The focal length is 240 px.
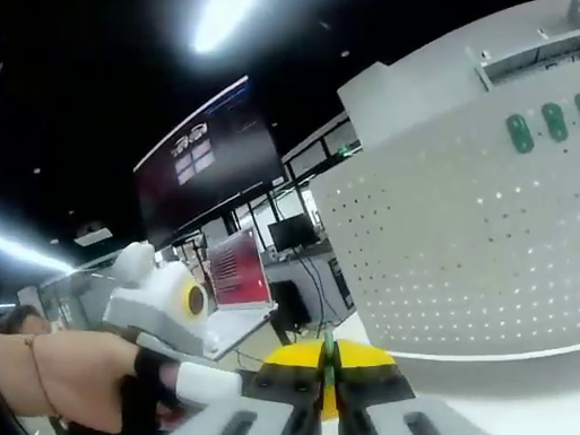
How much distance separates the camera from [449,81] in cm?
190.0

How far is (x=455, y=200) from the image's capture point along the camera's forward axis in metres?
0.241

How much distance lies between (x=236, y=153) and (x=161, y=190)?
1.120 ft

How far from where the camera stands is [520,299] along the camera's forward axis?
18.4 cm

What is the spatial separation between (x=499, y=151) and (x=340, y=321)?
2.669m

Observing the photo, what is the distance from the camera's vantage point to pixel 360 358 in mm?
79

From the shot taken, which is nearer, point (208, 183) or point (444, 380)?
point (444, 380)

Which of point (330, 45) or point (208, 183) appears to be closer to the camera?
point (208, 183)

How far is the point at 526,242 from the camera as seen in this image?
174mm

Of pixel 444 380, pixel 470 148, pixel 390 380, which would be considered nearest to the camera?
pixel 390 380

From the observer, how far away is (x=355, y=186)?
1.169ft

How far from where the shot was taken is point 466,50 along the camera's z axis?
4.153 ft

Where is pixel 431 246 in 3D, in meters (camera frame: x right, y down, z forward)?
(0.189, 0.039, 0.281)

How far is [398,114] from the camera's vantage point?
7.935 ft

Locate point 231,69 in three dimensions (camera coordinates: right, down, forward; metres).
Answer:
(-0.687, -1.576, 2.163)

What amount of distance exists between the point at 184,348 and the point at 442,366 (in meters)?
0.383

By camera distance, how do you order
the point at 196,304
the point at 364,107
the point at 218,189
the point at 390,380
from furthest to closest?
1. the point at 364,107
2. the point at 218,189
3. the point at 196,304
4. the point at 390,380

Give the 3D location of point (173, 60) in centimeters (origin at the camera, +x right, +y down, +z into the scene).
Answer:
(-119.2, -150.5, 174.8)

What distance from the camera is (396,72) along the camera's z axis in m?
2.305

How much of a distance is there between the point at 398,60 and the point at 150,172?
292.8 centimetres

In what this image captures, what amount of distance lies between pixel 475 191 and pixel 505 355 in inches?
10.35

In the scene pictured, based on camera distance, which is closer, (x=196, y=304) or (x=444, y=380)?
(x=196, y=304)

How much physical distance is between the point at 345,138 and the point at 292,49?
2042 millimetres
